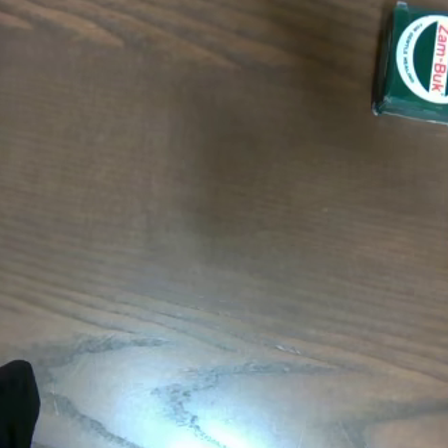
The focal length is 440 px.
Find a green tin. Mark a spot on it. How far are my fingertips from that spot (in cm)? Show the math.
Where the fingertips would meet: at (240, 387), depth ≈ 9.5 cm
Green tin: at (432, 72), depth ≈ 26.4 cm
Ahead = object depth − fingertip depth = 26.4 − 9.5 = 16.9 cm
Right of the fingertips ≈ 11.4 cm
Down from the fingertips ≈ -13.0 cm
Distance = √(ahead² + right² + down²) = √(16.9² + 11.4² + (-13.0)²) = 24.2 cm
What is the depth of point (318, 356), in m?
0.28
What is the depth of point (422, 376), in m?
0.28
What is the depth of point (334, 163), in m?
0.29
